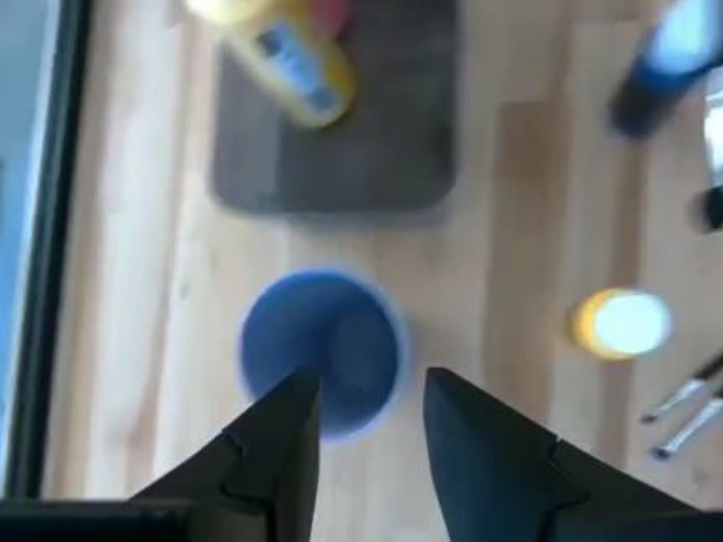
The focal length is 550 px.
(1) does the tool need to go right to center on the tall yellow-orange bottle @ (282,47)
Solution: nope
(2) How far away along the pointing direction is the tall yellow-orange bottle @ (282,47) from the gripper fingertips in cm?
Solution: 20.4
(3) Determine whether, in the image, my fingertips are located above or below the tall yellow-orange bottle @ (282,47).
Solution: below
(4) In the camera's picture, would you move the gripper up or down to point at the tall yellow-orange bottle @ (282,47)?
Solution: up
